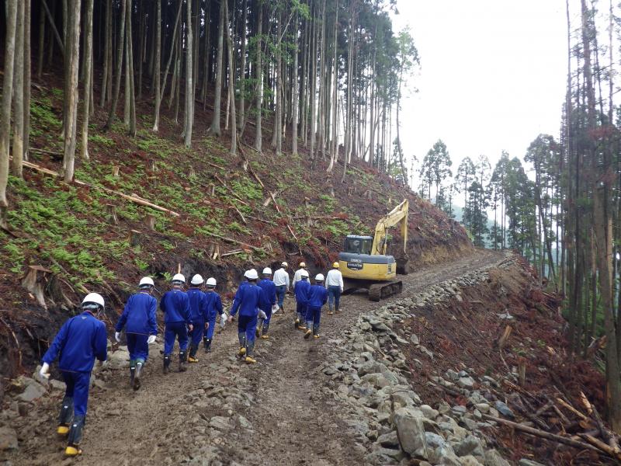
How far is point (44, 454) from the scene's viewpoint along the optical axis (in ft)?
16.2

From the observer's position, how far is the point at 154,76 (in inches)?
1169

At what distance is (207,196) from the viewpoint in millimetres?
18484

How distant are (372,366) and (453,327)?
29.0 ft

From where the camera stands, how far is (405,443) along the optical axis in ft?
18.8

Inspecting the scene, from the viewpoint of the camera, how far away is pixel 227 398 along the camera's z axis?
6.53m

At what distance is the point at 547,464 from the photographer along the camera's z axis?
9.60 m

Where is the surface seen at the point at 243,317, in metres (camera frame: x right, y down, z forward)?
(-1.55, 1.94, 8.87)

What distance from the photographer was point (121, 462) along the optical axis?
187 inches

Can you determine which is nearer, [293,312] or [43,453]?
[43,453]

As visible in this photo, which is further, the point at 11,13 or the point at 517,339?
the point at 517,339

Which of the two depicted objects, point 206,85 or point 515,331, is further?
point 206,85

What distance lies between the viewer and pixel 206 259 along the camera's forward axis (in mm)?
13562

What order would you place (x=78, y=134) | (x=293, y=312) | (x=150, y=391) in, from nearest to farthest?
(x=150, y=391) < (x=293, y=312) < (x=78, y=134)

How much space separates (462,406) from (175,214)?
464 inches

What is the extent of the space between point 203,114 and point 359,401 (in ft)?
89.4

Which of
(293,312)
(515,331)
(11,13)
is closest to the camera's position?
(11,13)

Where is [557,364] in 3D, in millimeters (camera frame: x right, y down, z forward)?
(11096, 5905, 17281)

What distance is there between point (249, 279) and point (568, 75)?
1726cm

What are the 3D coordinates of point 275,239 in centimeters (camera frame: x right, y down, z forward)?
(-163, 31, 1812)

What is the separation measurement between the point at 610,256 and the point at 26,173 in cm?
2950

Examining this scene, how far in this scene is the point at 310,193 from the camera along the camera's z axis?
1016 inches

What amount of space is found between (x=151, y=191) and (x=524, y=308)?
23.6 m
